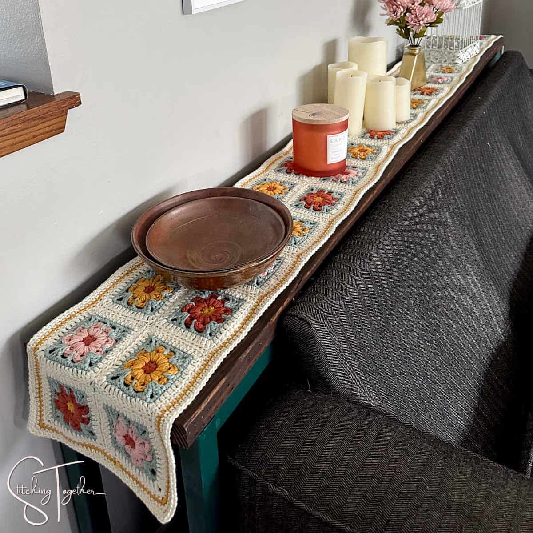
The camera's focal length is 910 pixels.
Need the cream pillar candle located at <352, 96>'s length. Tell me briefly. 0.4 ft or so.
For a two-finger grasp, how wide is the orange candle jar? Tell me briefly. 0.3 ft
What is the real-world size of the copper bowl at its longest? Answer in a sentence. I'd say 0.7 ft.
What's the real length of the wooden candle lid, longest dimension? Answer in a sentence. It's 0.3 ft long.
